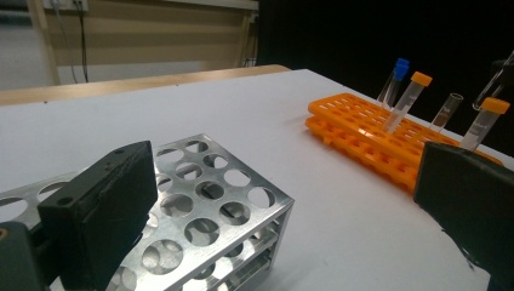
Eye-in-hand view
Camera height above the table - 20 cm.
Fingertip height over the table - 14 cm.
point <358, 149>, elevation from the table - 2 cm.
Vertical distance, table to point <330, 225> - 0 cm.
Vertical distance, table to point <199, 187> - 7 cm.
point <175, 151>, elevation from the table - 7 cm.
